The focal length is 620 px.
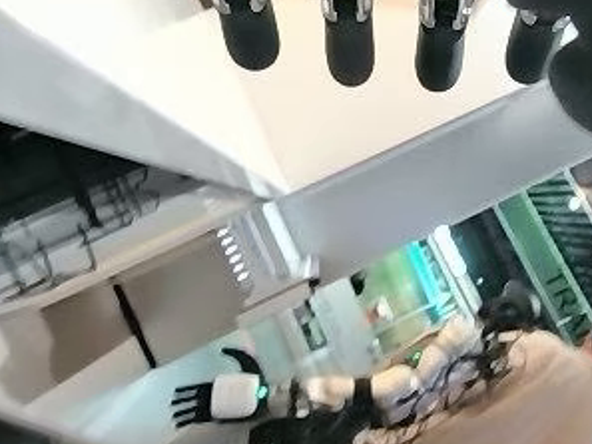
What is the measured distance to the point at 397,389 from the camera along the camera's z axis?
1.04 metres

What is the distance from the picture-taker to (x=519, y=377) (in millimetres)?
1061

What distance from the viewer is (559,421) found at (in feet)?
3.38

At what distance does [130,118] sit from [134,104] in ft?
0.06

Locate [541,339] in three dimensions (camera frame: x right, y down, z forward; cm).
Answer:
(44.0, 21.2, 108.2)

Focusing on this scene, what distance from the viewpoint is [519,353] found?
1.07m

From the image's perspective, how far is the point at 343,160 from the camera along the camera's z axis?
134.3 centimetres

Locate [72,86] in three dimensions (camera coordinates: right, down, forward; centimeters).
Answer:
(-9.3, -5.8, 27.8)

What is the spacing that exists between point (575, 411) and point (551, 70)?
110.4cm

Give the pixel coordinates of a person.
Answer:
(469, 443)

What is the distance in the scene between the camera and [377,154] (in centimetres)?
134.8

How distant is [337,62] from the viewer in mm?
186

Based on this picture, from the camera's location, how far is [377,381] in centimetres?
104.3

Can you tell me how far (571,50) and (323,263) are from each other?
1546 mm
